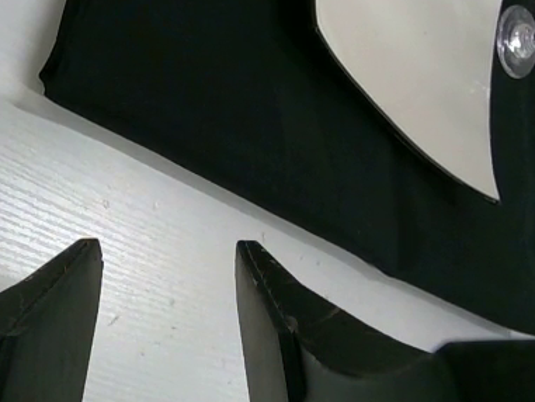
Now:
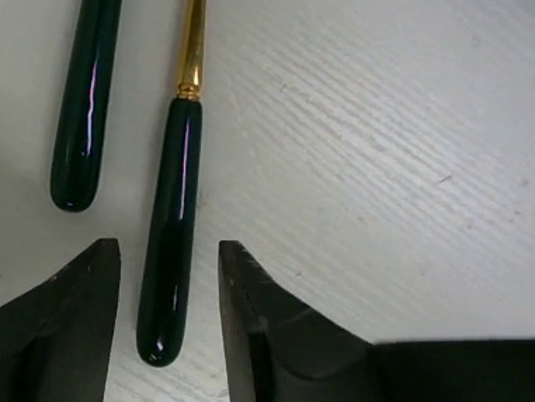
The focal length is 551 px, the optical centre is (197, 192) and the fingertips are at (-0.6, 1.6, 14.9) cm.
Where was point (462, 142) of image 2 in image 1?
[119, 286]
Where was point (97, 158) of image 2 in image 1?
out of view
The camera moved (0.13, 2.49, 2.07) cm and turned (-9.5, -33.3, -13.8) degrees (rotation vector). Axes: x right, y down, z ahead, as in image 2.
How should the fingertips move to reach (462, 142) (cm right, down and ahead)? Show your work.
In image 1: (119, 286)
Lens distortion: small
With the camera's turn undone = (119, 286) rotated by (9.5, 33.3, 13.8) degrees = (442, 215)
Shift in y = 215 - 142 = 73 px
Pixels from centre = 215 - 192 = 23 px
Depth = (focal length × move down - pixels from centre × move ahead) / shift = (551 × 2.49 - 23 × 2.07) / 73 = (1371.99 - 47.61) / 73 = 1324.38 / 73 = 18.1 cm
Right of the camera = (x - centre x) × depth / focal length = (462 - 197) × 18.1 / 551 = 8.7 cm
Down from the camera = (y - centre y) × depth / focal length = (142 - 192) × 18.1 / 551 = -1.6 cm
Offset = (right, down, depth) - fingertips = (8.7, -1.6, 18.1) - (-0.6, 1.6, 14.9) = (9.3, -3.2, 3.2) cm
Between the fingers? no
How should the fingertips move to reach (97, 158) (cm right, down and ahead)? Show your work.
In image 1: out of view, so can't triangulate
Depth by eye ≈ 16.3 cm
Right of the camera = (x - centre x) × depth / focal length = (97 - 197) × 16.3 / 551 = -3.0 cm
Down from the camera = (y - centre y) × depth / focal length = (158 - 192) × 16.3 / 551 = -1.0 cm
Offset = (right, down, depth) - fingertips = (-3.0, -1.0, 16.3) - (-0.6, 1.6, 14.9) = (-2.4, -2.6, 1.4) cm
Between the fingers? no
